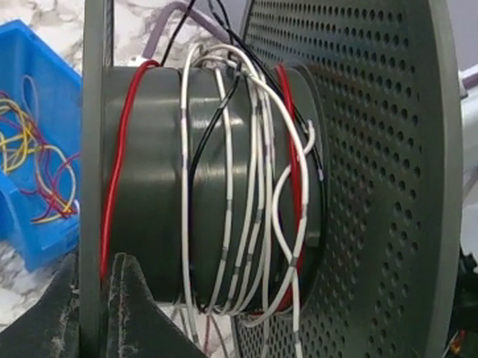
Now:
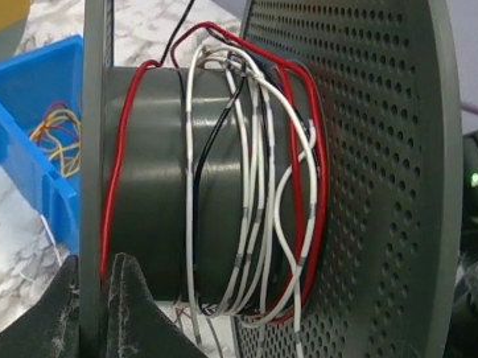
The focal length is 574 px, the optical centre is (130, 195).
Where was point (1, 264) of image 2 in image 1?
out of view
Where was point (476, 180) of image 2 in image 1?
hidden
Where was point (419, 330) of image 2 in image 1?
on the gripper
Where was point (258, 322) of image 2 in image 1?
moved
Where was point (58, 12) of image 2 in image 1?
out of view
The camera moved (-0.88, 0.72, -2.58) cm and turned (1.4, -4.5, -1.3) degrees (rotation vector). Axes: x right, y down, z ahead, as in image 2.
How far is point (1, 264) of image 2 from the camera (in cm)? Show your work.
Match in image 1: out of view, so can't triangulate
Depth by eye ≈ 60.5 cm
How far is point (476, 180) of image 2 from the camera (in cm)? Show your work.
Match in image 1: hidden, so can't triangulate
Depth by eye ≈ 39.7 cm
